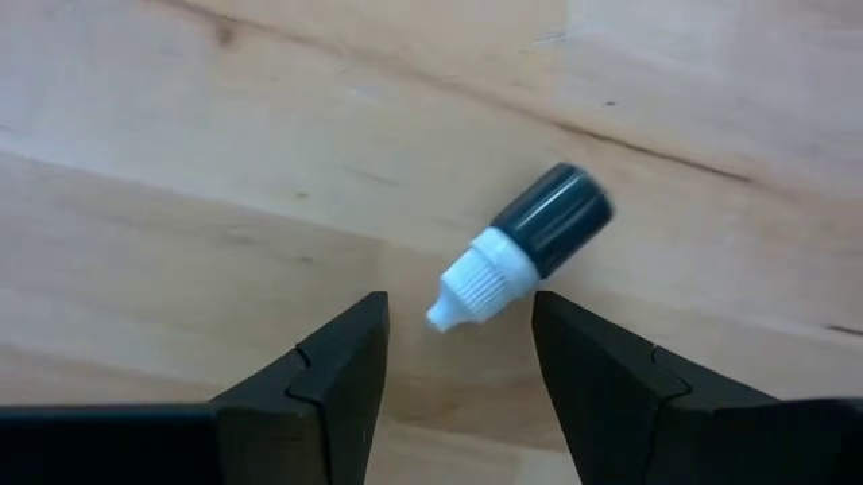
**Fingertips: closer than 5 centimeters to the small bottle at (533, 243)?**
Yep.

